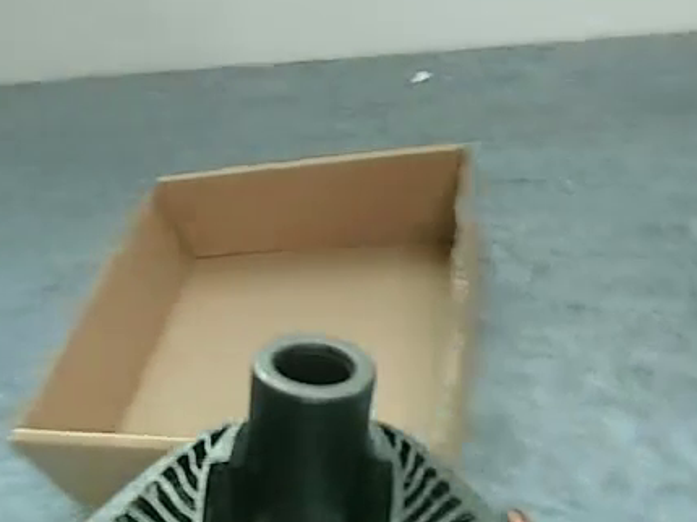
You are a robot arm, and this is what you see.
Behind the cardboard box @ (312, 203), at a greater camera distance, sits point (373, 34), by 139 mm.
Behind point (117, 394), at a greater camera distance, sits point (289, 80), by 186 mm.
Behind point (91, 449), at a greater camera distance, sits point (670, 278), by 49 mm.
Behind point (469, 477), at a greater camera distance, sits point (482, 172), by 121 mm.
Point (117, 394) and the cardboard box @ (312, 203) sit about 123 mm from each other.
